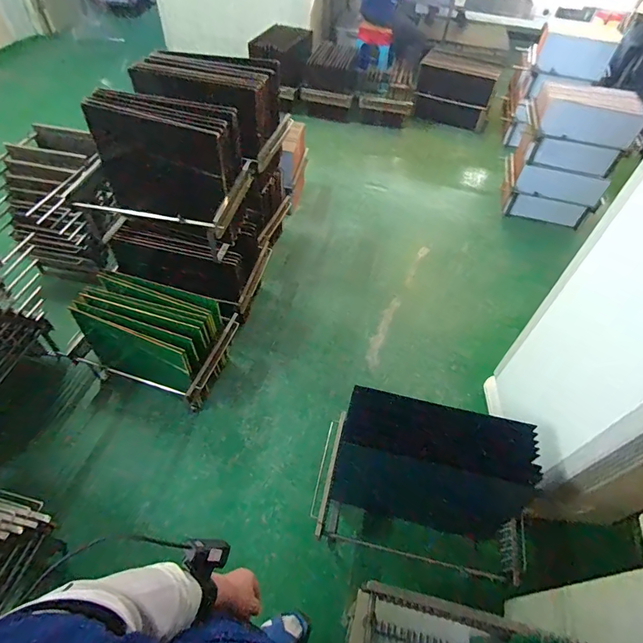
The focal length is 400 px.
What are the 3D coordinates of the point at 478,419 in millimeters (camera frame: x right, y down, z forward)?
(515, 321, 1314)

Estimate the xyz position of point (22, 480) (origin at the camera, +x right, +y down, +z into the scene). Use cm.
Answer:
(-103.8, 55.1, 139.3)

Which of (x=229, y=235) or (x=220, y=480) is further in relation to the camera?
(x=229, y=235)

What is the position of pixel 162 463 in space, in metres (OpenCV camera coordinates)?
(-0.595, 0.533, 1.504)

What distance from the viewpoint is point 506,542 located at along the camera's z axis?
124.5 centimetres

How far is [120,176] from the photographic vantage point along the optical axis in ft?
5.88

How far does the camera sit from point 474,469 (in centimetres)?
131.1

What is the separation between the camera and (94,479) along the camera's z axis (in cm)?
144.5

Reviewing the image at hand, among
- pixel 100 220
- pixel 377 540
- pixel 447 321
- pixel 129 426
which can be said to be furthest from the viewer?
pixel 447 321

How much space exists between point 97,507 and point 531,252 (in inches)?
104.30

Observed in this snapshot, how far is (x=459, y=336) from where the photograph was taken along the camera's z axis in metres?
2.07

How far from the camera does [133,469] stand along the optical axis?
147.9 cm

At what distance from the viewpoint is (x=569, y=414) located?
127.8 cm

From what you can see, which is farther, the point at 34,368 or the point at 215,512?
the point at 34,368

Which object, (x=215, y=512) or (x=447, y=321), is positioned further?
(x=447, y=321)

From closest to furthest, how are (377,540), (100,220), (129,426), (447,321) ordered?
(377,540) < (129,426) < (100,220) < (447,321)

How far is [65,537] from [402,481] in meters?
1.13

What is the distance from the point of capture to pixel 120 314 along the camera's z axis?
155.3 centimetres

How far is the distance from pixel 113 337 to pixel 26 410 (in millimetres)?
417

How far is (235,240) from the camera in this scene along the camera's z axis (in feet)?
5.71

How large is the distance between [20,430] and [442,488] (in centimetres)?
154.1

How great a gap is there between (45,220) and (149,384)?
761 mm

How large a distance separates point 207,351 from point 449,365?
3.771 feet
